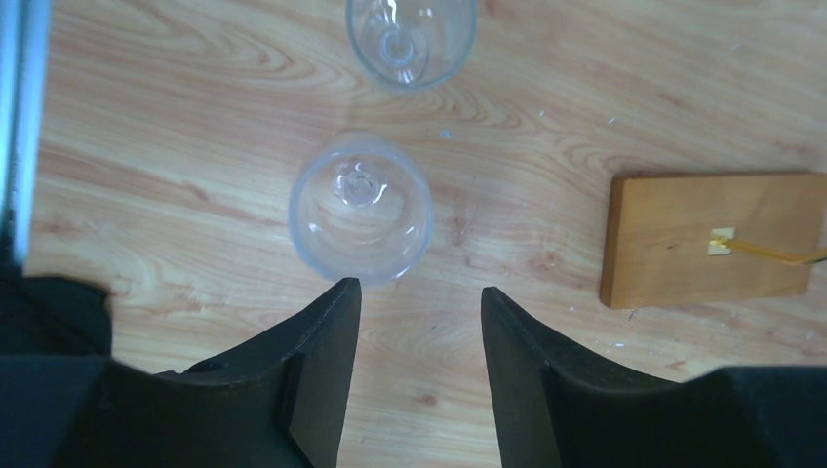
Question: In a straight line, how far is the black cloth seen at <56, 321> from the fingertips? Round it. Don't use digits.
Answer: thirty-three centimetres

